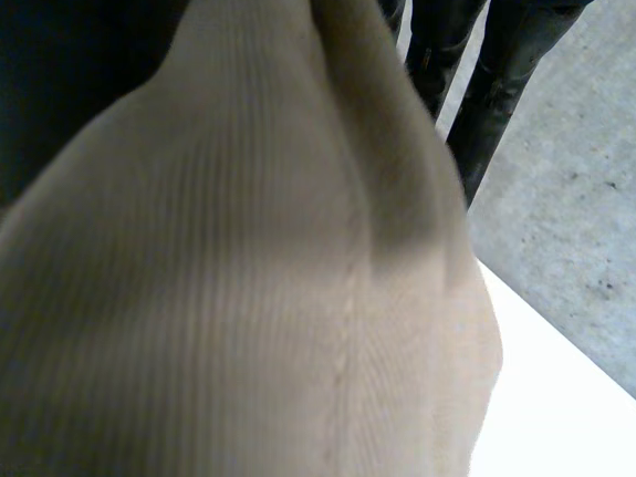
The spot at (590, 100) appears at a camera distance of 20.7 in.
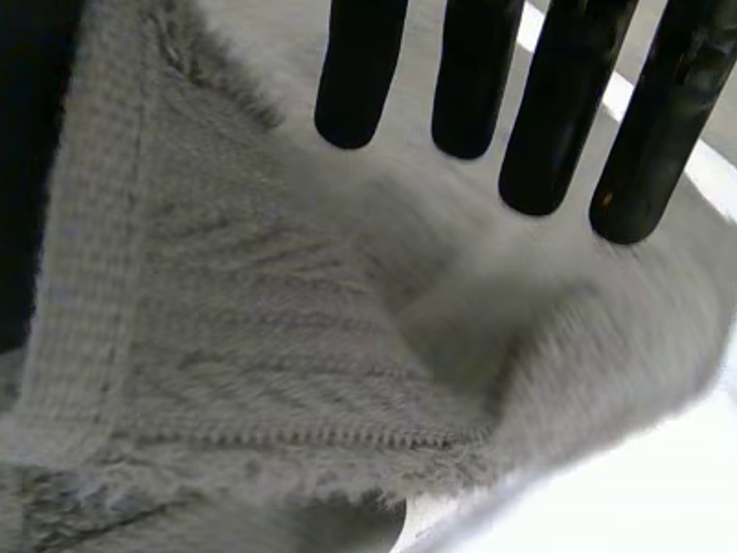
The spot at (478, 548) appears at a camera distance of 5.6 in.
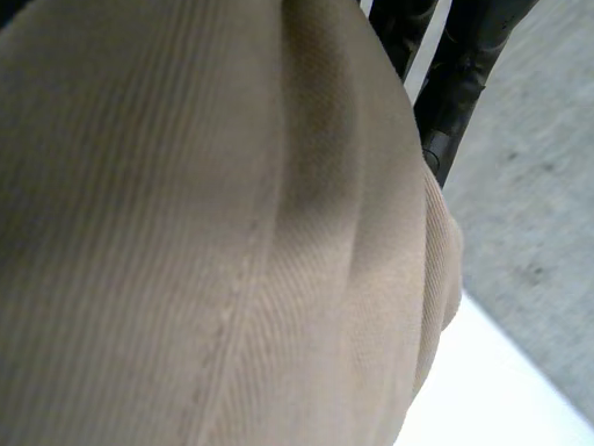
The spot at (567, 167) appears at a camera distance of 20.7 in.
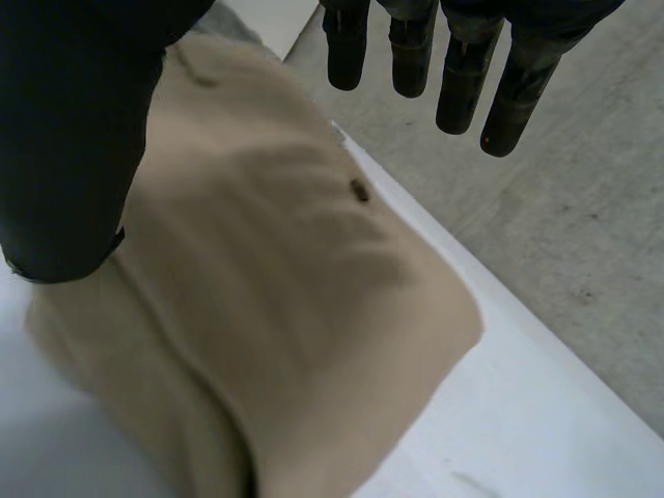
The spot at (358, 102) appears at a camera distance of 33.4 in.
